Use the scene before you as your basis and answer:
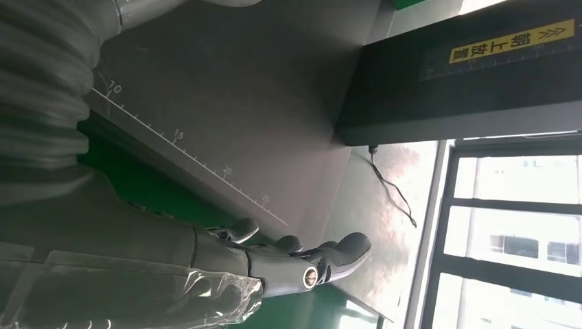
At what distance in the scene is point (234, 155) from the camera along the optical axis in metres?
0.243

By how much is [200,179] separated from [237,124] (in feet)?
0.184

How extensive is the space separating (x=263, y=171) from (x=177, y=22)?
0.134 metres

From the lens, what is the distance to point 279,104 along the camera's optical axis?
282 millimetres

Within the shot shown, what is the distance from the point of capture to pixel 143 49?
0.628 ft

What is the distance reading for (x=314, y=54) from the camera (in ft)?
1.053

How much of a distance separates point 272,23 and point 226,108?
0.102 meters

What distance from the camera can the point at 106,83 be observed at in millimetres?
176

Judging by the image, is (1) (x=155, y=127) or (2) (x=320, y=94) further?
(2) (x=320, y=94)

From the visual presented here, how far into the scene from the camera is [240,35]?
24.9 centimetres

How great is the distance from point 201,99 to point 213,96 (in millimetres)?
11

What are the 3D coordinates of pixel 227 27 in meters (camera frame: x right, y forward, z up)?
(-0.051, 0.239, 0.115)

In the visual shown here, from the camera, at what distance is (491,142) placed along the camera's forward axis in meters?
2.364

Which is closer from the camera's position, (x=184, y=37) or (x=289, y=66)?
(x=184, y=37)

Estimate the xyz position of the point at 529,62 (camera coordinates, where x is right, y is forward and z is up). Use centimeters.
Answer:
(18.6, 22.7, 8.2)

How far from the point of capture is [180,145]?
209mm

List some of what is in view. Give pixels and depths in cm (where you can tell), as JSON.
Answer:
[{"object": "cable", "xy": [392, 185]}, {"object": "plate", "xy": [226, 103], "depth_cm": 23.8}]
